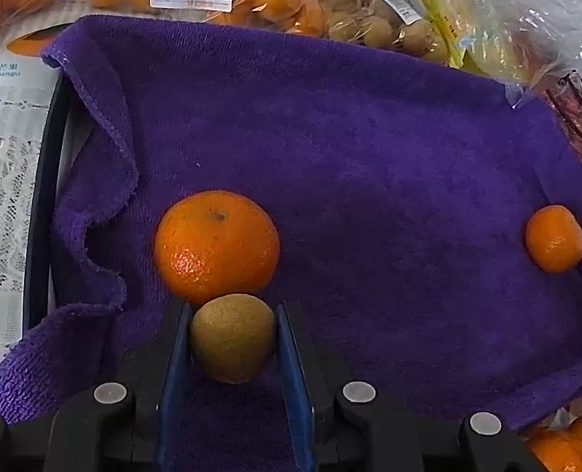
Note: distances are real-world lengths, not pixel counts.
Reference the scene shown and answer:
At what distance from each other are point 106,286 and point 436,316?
0.14 meters

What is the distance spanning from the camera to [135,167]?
0.16m

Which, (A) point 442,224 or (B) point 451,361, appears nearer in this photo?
(B) point 451,361

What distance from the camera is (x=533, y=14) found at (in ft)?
0.65

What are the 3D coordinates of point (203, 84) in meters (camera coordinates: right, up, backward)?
(-0.044, 0.078, -0.205)

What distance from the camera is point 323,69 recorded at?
226mm

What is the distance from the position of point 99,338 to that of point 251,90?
0.15m

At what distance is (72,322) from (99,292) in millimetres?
17

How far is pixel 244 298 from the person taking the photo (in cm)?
11.7

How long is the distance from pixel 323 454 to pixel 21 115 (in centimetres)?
19.1

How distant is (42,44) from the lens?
0.633ft

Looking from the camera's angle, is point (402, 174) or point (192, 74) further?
point (402, 174)

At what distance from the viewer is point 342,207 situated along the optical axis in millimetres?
197

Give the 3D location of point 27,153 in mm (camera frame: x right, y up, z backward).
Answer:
(-116, 36, -158)

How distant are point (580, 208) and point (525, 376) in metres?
0.14

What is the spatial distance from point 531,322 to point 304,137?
162 millimetres

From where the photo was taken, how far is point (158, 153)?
0.585ft

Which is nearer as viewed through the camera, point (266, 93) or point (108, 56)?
point (108, 56)

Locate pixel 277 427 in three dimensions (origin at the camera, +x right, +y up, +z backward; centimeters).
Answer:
(-0.3, -6.7, -13.6)

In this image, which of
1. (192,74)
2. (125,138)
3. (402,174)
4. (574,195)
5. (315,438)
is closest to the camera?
(315,438)

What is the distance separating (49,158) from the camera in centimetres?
12.9

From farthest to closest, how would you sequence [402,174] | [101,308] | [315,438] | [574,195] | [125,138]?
[574,195] → [402,174] → [125,138] → [101,308] → [315,438]

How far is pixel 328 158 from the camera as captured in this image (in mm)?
213
